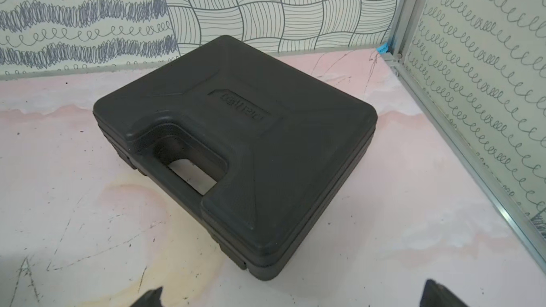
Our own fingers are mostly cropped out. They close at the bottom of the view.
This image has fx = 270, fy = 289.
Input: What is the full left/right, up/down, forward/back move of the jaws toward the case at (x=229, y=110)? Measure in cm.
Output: 6.2 to the left, 0.2 up, 18.7 forward
